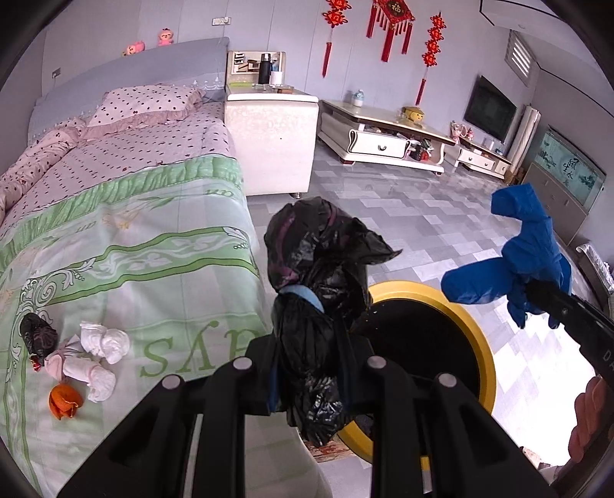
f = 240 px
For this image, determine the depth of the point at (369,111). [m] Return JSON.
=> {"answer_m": 1.806}
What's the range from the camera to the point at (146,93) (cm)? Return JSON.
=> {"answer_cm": 95.6}
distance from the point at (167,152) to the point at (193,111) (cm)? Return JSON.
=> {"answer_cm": 70.3}
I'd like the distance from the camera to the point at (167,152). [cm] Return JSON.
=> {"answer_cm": 66.0}
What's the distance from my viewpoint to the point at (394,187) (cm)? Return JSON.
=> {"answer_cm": 170.8}
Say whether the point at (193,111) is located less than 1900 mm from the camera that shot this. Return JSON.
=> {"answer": true}
